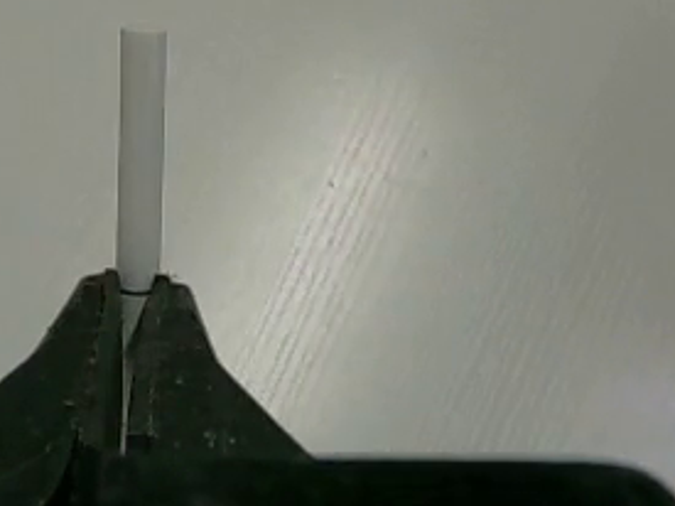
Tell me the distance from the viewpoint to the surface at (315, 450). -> 37.1 centimetres.
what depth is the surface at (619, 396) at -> 39.9 centimetres.
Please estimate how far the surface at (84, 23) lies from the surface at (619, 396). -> 26.4 centimetres.
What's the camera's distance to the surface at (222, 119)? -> 39.7 centimetres.
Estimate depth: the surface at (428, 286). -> 39.6 centimetres.
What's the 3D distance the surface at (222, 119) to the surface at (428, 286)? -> 10.8 centimetres.
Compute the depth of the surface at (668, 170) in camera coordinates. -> 42.9 centimetres.
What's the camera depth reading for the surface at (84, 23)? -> 39.7 centimetres.
